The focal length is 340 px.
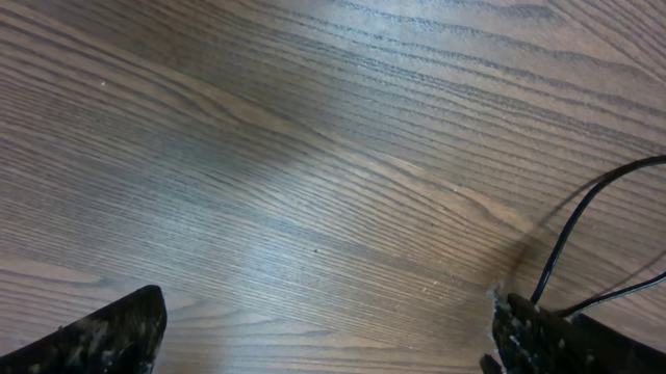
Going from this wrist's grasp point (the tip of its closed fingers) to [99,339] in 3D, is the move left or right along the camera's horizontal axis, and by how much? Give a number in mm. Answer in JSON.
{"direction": "left", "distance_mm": 48}

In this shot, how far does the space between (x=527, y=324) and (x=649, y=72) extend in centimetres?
24.4

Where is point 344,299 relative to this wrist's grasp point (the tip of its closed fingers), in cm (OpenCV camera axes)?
(1.0, 6.0, 18.5)

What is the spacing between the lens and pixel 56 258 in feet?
0.759

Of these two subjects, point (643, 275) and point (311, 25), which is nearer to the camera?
point (311, 25)

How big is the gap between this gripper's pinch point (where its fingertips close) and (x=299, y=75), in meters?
0.144

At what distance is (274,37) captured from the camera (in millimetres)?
187

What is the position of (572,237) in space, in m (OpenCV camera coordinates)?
(0.200, 0.042, 0.280)

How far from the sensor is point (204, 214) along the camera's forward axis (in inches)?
9.06

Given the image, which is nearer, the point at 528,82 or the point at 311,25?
the point at 311,25

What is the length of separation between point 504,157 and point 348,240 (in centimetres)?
12.7

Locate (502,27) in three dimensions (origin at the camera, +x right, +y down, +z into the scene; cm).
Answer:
(10.0, -9.5, 19.9)

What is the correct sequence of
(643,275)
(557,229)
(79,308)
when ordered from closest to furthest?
(79,308) < (557,229) < (643,275)

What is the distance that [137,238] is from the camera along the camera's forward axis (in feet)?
0.762

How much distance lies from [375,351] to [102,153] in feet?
0.896

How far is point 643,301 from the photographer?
12.96 inches

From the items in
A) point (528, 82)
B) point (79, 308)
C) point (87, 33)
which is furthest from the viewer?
point (79, 308)

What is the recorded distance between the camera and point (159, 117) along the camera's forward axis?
0.650ft

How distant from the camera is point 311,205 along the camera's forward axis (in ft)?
0.776

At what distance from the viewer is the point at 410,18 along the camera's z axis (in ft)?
0.625

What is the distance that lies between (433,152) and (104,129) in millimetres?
206

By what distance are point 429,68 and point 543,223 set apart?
0.539 ft

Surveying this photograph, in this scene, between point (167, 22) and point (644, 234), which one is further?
point (644, 234)

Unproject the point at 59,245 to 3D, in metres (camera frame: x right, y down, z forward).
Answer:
(-0.186, 0.040, 0.227)

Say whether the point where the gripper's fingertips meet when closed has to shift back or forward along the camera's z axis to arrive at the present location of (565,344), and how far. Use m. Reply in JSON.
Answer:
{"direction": "back", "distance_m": 0.028}

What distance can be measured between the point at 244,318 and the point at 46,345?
231 millimetres

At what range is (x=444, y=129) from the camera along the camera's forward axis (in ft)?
0.732
